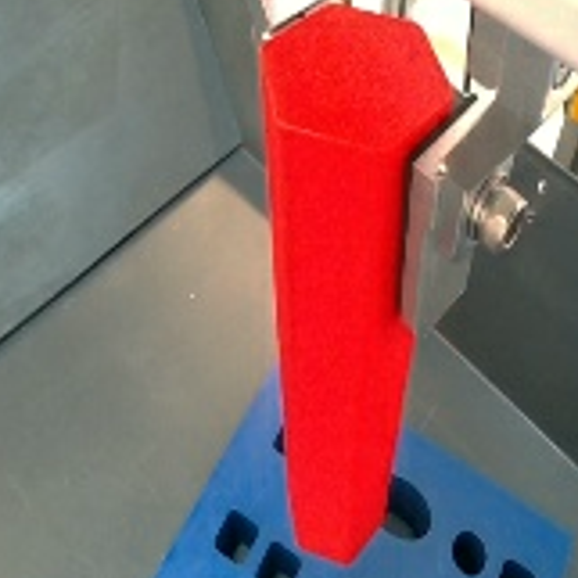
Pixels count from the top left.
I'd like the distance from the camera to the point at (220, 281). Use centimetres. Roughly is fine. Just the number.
53
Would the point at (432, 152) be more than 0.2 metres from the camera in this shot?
No
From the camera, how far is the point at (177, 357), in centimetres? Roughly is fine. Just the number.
49
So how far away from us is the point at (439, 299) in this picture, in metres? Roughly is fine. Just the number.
0.13
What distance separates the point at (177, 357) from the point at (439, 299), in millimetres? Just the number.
390
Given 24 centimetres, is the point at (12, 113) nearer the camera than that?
No
